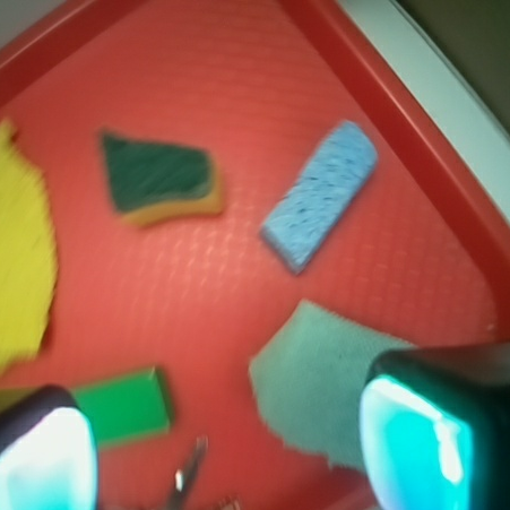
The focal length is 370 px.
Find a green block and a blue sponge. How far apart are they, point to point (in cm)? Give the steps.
Green block: pixel (126, 407), depth ≈ 17.9 cm
Blue sponge: pixel (342, 164), depth ≈ 17.4 cm
Offset in the image plane ≈ 15.5 cm
Depth offset = 17.9 − 17.4 = 0.5 cm
Straight-line distance = √(offset in the image plane² + depth offset²) = √(15.5² + 0.5²) = 15.5 cm
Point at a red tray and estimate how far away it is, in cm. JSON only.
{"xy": [249, 81], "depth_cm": 19.6}
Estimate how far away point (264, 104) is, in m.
0.195
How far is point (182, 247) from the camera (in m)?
0.193
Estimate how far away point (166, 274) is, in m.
0.193
